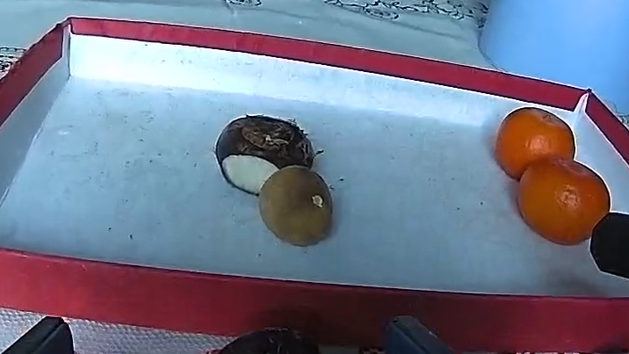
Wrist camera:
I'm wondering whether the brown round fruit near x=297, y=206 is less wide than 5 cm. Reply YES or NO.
YES
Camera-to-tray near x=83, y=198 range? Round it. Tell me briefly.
About 27 cm from the camera.
